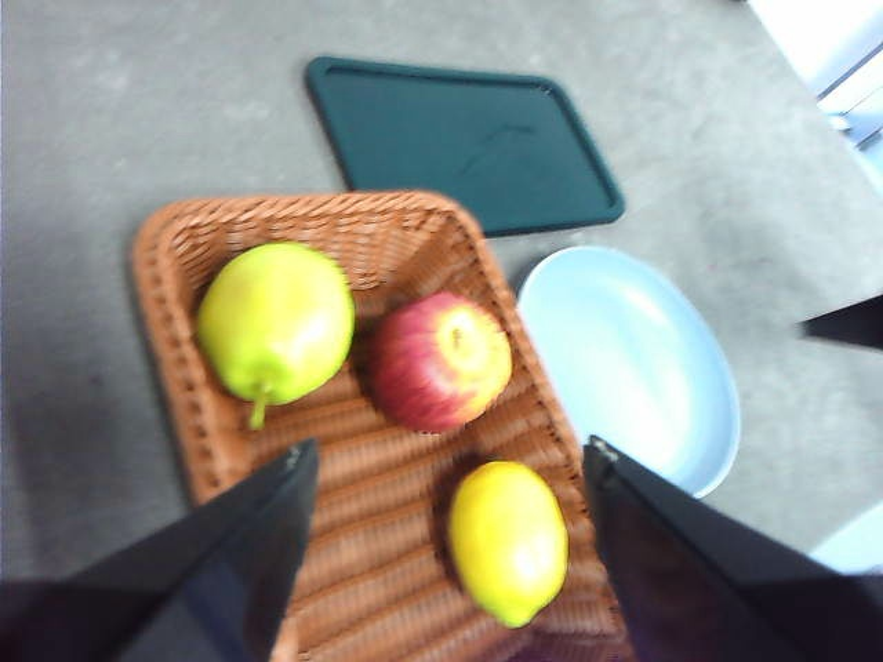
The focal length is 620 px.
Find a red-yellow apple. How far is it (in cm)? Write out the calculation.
Pixel: (439, 362)
Endpoints: (373, 393), (506, 332)
Apparent size = sqrt((506 - 373)^2 + (393 - 332)^2) = 146 px
Real size ≈ 7.9 cm
Distance = focal length * real size / apparent size = 620 * 7.9 / 146 = 33.5 cm
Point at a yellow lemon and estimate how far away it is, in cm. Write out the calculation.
Pixel: (509, 542)
Endpoints: (453, 562), (564, 525)
Apparent size = sqrt((564 - 453)^2 + (562 - 525)^2) = 117 px
Real size ≈ 5.9 cm
Distance = focal length * real size / apparent size = 620 * 5.9 / 117 = 31.3 cm
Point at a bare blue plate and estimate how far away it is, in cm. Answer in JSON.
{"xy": [628, 364], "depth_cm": 49.0}
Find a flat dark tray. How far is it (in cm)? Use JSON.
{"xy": [462, 138], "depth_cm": 51.7}
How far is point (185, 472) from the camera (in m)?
0.31
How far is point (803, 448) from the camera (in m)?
0.54
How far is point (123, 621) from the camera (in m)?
0.07
